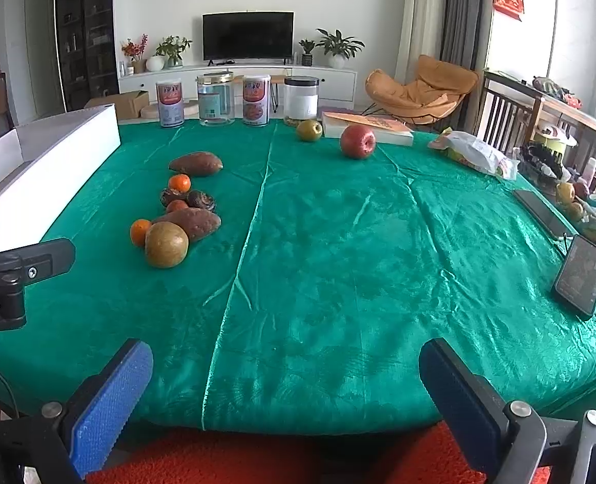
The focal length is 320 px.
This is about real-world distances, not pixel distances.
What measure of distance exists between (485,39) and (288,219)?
2625mm

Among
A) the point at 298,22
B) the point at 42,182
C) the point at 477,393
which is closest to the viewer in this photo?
the point at 477,393

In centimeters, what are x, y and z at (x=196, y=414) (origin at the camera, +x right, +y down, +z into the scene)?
(-7.5, 12.9, 20.3)

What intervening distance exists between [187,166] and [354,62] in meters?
2.85

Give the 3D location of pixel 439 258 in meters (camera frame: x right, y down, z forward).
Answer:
(0.173, 0.020, 0.357)

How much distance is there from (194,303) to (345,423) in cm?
17.2

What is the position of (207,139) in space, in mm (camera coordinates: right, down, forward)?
(-190, -219, 628)

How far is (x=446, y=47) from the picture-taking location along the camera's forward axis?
220.1 centimetres

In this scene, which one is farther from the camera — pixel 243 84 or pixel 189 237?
pixel 243 84

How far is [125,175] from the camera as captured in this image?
490 mm

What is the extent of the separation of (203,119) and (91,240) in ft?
1.53

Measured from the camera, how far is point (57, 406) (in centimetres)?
5.7

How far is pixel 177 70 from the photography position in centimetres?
256.5

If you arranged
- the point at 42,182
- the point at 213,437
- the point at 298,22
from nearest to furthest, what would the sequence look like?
the point at 213,437
the point at 42,182
the point at 298,22

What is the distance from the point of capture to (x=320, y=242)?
0.37 metres

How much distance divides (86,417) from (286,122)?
29.44 inches

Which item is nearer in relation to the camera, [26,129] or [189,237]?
[189,237]

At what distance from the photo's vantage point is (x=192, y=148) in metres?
0.59

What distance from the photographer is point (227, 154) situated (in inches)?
22.09

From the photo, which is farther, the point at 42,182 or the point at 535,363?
the point at 42,182

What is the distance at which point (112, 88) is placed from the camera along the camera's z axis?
2.64 m

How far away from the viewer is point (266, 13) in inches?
94.03

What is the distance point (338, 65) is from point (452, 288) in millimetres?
2890
